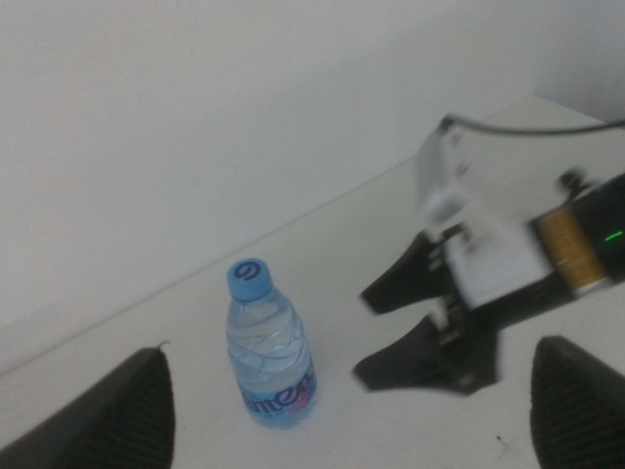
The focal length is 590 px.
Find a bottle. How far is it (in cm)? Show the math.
Pixel: (270, 353)
Edge pixels: (230, 352), (303, 334)
Apparent size = √((303 − 230)² + (352 − 334)²) = 75 px
Actual size ≈ 5.9 cm
Distance = focal length × actual size / apparent size = 590 × 5.9 / 75 = 46.4 cm
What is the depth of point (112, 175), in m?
0.569
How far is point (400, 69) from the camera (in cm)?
71.6
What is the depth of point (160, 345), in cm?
61.4
